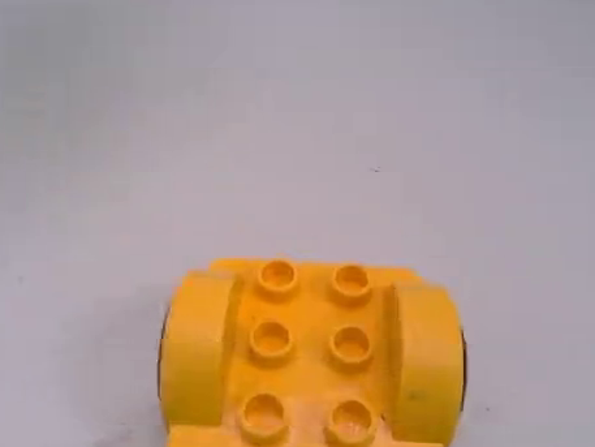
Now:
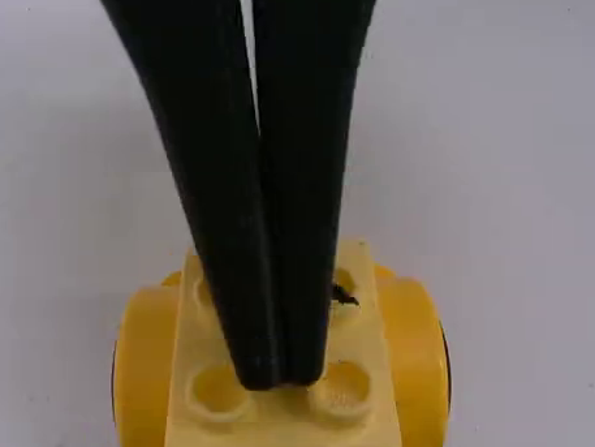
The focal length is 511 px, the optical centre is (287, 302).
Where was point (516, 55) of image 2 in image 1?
[573, 93]
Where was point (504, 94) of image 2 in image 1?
[561, 128]
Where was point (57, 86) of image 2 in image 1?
[145, 94]
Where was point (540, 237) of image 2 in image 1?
out of view
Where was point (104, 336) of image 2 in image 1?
hidden
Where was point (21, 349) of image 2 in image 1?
[115, 328]
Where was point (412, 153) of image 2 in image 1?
[474, 177]
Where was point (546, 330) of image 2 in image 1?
out of view
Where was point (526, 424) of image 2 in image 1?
[581, 432]
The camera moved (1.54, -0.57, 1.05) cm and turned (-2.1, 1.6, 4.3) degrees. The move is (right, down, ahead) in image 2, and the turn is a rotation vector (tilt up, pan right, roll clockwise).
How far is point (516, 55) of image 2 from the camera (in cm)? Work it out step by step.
Same point in image 1: (573, 93)
Lens distortion: small
With the camera's turn undone = (573, 93) rotated by (2.1, -1.6, -4.3) degrees = (542, 54)
Shift in x = 542 - 516 = 26 px
Pixels from centre = 542 - 287 = 255 px
Depth = (focal length × move right - pixels from centre × move ahead) / shift = (511 × 1.54 - 255 × 1.05) / 26 = (786.94 - 267.75) / 26 = 519.19 / 26 = 20.0 cm
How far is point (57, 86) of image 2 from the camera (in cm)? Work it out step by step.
Same point in image 1: (145, 94)
Lens distortion: small
With the camera's turn undone = (145, 94) rotated by (2.1, -1.6, -4.3) degrees = (111, 82)
Shift in x = 111 - 57 = 54 px
Pixels from centre = 111 - 287 = -176 px
Depth = (focal length × move right - pixels from centre × move ahead) / shift = (511 × 1.54 - (-176) × 1.05) / 54 = (786.94 - (-184.8)) / 54 = 971.74 / 54 = 18.0 cm
